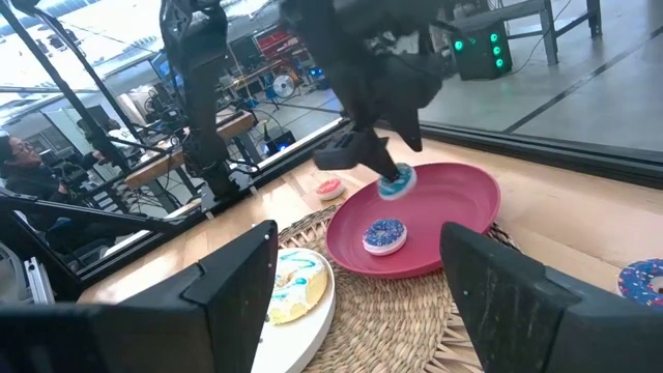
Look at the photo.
Operator: Not the pixel distance, the real one: how far is the surface at 602,17 from the surface at 333,175? Round it.
Robot: The actual distance between the surface at 602,17 and the surface at 333,175 is close to 436cm.
Operator: Report the depth value at the surface at 426,206. Round it.
Robot: The depth at the surface at 426,206 is 41cm.
Operator: What depth would a depth sensor at the camera report for the surface at 602,17? Round it.
Robot: Seen from the camera, the surface at 602,17 lies at a depth of 349cm.
Operator: How far is the surface at 426,206 located from the surface at 421,315? Round it.
Robot: Measured in 3D, the distance from the surface at 426,206 to the surface at 421,315 is 15cm.
Operator: Depth-wise, the surface at 279,88 or the surface at 421,315: which comes first?
Robot: Comparing the surface at 279,88 with the surface at 421,315, the nearer to the camera is the surface at 421,315.
Operator: How far away from the viewer does the surface at 570,270 sit? Round it.
Robot: The surface at 570,270 is at a depth of 27cm.
Operator: So which is further, the surface at 333,175 or the surface at 207,64?
Robot: From the camera's viewpoint, the farther of the surface at 333,175 and the surface at 207,64 is the surface at 333,175.
Operator: Could you work out the distance between the surface at 279,88 and the surface at 207,64? Round it.
Robot: The estimated distance from the surface at 207,64 to the surface at 279,88 is 363cm.
